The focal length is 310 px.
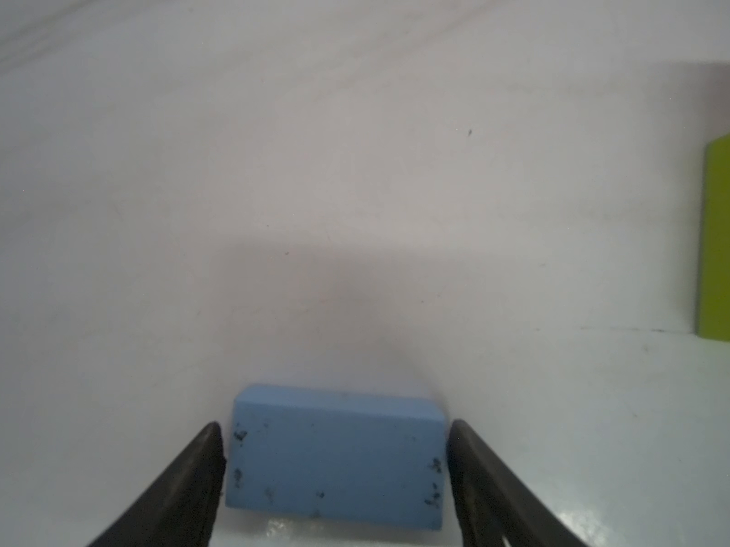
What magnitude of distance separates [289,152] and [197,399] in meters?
0.085

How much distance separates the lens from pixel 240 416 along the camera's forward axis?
8.6cm

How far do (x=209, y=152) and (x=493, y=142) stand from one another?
0.321ft

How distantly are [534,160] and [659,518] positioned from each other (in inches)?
4.35

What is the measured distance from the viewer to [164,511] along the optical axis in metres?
0.062

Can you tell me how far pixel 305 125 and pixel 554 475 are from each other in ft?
0.440

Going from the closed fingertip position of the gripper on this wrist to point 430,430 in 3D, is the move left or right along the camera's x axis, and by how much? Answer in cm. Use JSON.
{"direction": "right", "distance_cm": 2.8}

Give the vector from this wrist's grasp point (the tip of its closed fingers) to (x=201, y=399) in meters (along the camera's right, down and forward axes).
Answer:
(-0.045, -0.009, 0.005)

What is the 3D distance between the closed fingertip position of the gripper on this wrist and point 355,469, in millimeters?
10

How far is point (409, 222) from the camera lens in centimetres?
10.4

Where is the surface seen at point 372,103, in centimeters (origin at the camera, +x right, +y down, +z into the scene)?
(0.2, -5.5, 10.6)

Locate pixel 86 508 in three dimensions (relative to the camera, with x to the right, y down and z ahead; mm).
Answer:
(-93, 74, 96)

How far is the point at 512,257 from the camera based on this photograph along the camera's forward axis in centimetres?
10.5

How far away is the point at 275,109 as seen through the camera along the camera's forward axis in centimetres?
10.4

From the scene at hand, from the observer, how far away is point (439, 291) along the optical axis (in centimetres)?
10.4

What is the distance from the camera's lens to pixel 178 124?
0.103 meters

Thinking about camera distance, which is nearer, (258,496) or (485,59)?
(258,496)

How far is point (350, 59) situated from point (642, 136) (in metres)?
0.100

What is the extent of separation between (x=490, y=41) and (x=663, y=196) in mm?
74

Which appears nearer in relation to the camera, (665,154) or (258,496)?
(258,496)

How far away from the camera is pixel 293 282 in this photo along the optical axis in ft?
0.335

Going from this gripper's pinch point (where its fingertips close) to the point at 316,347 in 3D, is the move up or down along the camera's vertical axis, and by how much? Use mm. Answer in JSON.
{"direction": "up", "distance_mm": 26}

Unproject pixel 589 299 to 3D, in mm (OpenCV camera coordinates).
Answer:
(71, 8, 106)

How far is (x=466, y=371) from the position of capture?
0.341ft
